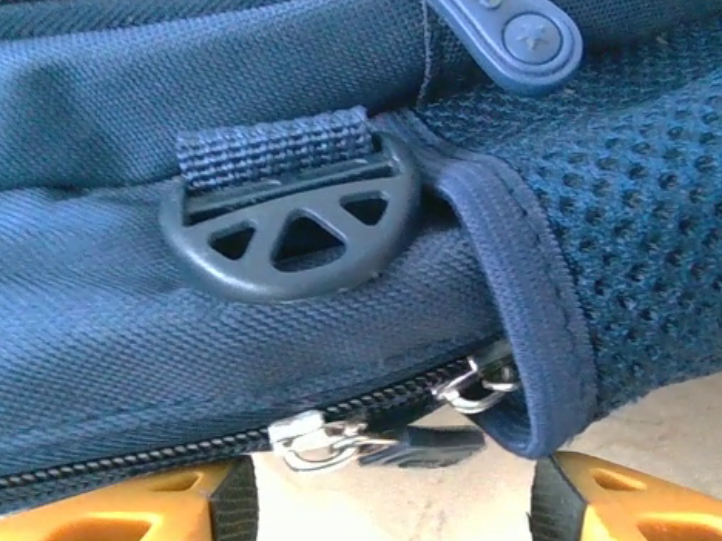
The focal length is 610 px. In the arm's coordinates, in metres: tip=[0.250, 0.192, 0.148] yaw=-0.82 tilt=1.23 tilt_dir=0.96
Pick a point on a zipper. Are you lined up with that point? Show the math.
Zipper: at (420, 395)
Spot straight below the gripper: (395, 480)
Gap right in the picture ≈ 0.011 m
Gap up in the picture ≈ 0.006 m
Picture right, in the arm's axes = (cos(yaw), sin(yaw)) = (cos(-0.82), sin(-0.82)) = (0.682, -0.731)
Picture up, in the arm's axes = (-sin(yaw), cos(yaw)) = (0.731, 0.682)
Move = gap right × picture right + gap up × picture up = 0.011 × (0.682, -0.731) + 0.006 × (0.731, 0.682) = (0.012, -0.004) m
Target = tip + move = (0.250, 0.192) + (0.012, -0.004) = (0.262, 0.188) m
Length of the move = √(0.012² + (-0.004)²) = 0.013 m
Lined up (within 0.02 m)? 0.013 < 0.02, so yes
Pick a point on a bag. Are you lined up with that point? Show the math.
Bag: at (235, 188)
Spot straight below the gripper: (395, 480)
Gap right in the picture ≈ 0.003 m
Gap up in the picture ≈ 0.023 m
Picture right, in the arm's axes = (cos(yaw), sin(yaw)) = (cos(-0.82), sin(-0.82)) = (0.682, -0.731)
Picture up, in the arm's axes = (-sin(yaw), cos(yaw)) = (0.731, 0.682)
Move = gap right × picture right + gap up × picture up = 0.003 × (0.682, -0.731) + 0.023 × (0.731, 0.682) = (0.019, 0.013) m
Target = tip + move = (0.250, 0.192) + (0.019, 0.013) = (0.269, 0.205) m
Length of the move = √(0.019² + 0.013²) = 0.023 m
Lined up (within 0.02 m)? 0.023 ≥ 0.02, so no
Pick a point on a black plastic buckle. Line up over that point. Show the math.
Black plastic buckle: at (313, 233)
Spot straight below the gripper: (395, 480)
Gap right in the picture ≈ 0.011 m, ignoring height (the point only appears left of the landing spot because of the viewpoint)
Gap up in the picture ≈ 0.017 m
Picture right, in the arm's axes = (cos(yaw), sin(yaw)) = (cos(-0.82), sin(-0.82)) = (0.682, -0.731)
Picture up, in the arm's axes = (-sin(yaw), cos(yaw)) = (0.731, 0.682)
Move = gap right × picture right + gap up × picture up = 0.011 × (0.682, -0.731) + 0.017 × (0.731, 0.682) = (0.020, 0.004) m
Target = tip + move = (0.250, 0.192) + (0.020, 0.004) = (0.270, 0.196) m
Length of the move = √(0.020² + 0.004²) = 0.02040 m
Lined up before moving (within 0.02 m)? 0.02040 ≥ 0.02, so no
